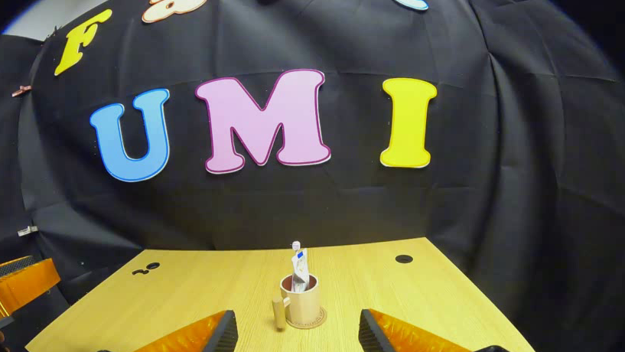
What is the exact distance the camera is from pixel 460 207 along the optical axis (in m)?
0.755

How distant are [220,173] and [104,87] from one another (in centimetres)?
54.8

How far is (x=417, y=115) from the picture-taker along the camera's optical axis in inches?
26.48

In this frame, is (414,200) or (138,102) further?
(414,200)

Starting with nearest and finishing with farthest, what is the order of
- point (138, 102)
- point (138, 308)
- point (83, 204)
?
point (138, 308)
point (138, 102)
point (83, 204)

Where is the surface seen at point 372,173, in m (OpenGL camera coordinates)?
(0.181, 0.012, -0.719)

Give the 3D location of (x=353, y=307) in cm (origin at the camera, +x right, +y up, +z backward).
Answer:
(9.9, -32.0, -46.1)

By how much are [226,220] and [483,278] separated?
96.2 centimetres

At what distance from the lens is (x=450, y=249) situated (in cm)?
77.2

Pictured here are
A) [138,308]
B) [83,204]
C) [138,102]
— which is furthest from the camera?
[83,204]

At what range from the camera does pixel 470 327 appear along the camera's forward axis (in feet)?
1.071

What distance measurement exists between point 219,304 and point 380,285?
1.312 ft

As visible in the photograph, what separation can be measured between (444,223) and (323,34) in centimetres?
79.2

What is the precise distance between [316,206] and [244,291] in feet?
1.167

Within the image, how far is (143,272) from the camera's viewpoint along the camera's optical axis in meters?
0.587

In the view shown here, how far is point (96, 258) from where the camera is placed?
2.134ft

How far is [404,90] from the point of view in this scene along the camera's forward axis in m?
0.654

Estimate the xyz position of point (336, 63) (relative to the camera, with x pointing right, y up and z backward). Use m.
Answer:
(0.074, 0.363, -0.631)

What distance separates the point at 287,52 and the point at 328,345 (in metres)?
0.795

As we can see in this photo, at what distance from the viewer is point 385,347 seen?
0.286 feet

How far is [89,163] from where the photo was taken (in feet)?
1.965

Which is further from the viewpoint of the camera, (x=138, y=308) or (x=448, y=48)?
(x=448, y=48)
